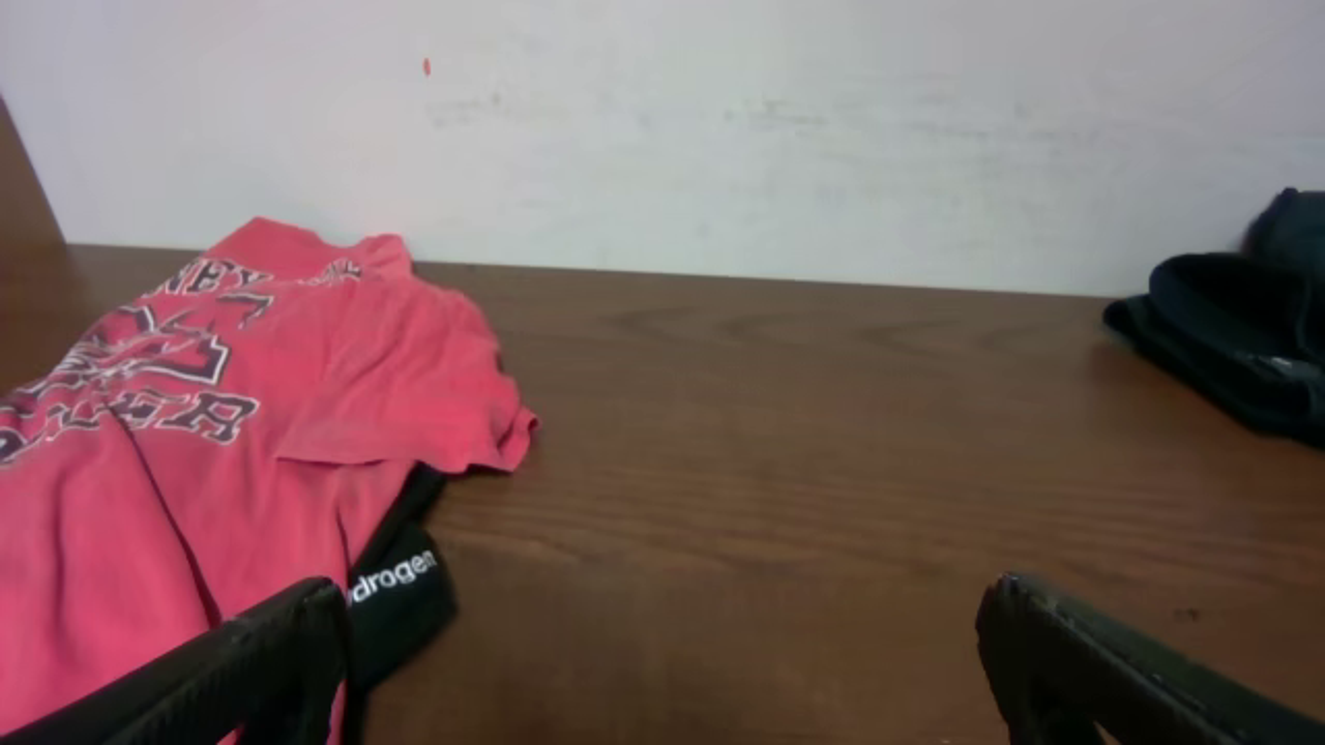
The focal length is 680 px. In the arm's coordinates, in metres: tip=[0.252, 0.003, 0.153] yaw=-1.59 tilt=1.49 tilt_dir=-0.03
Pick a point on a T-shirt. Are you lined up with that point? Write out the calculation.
T-shirt: pixel (214, 443)
Going straight down, the gripper lands: below the image
Error right in the image ~ -0.219 m
Error up in the image ~ 0.207 m
Image right, in the arm's axes = (cos(yaw), sin(yaw)) = (cos(-1.59), sin(-1.59)) = (-0.019, -1.000)
Image up, in the arm's axes = (-sin(yaw), cos(yaw)) = (1.000, -0.019)
Move = error right * image right + error up * image up = -0.219 * (-0.019, -1.000) + 0.207 * (1.000, -0.019) = (0.211, 0.215) m
Target = tip + move = (0.252, 0.003) + (0.211, 0.215) = (0.463, 0.218) m
Distance to move = sqrt(0.211**2 + 0.215**2) = 0.301 m
Lined up (within 0.02 m)? 0.301 >= 0.02, so no
